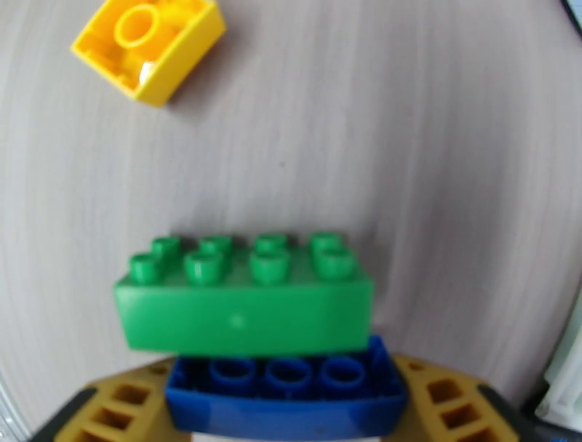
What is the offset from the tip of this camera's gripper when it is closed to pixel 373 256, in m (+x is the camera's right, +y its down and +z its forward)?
(0.026, -0.038, 0.009)

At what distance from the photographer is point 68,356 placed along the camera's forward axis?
102 mm

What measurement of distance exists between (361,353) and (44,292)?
5.08 inches

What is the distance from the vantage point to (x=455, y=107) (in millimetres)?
89

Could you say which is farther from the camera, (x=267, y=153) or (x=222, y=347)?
(x=267, y=153)

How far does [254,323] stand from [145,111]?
71 mm

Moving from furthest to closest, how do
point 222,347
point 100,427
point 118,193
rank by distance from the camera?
point 118,193
point 222,347
point 100,427

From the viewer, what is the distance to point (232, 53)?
81mm

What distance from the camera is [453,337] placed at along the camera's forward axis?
0.11m

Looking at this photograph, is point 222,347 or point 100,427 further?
point 222,347

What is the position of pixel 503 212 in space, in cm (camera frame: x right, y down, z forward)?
(8.7, -0.4, 9.9)

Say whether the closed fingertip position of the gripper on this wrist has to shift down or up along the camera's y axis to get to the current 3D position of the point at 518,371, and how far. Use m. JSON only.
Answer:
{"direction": "down", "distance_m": 0.042}

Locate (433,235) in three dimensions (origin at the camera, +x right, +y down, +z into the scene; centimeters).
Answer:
(5.1, 0.4, 9.9)

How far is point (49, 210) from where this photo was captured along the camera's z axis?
0.09m

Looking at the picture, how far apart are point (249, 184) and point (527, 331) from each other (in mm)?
162

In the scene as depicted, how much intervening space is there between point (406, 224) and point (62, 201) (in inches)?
4.85

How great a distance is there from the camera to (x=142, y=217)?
91mm

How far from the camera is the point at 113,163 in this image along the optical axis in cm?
8.6

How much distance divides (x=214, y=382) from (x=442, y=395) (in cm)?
6.0

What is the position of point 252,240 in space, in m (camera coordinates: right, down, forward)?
(-0.011, 0.006, 0.095)

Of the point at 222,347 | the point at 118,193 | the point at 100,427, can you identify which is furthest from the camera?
the point at 118,193

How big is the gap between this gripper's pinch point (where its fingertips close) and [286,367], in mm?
23

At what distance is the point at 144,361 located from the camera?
104 millimetres

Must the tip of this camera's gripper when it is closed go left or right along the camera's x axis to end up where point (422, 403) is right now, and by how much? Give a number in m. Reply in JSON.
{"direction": "right", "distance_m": 0.030}

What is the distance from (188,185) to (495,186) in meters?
0.11

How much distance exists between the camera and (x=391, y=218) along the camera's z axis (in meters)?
0.10
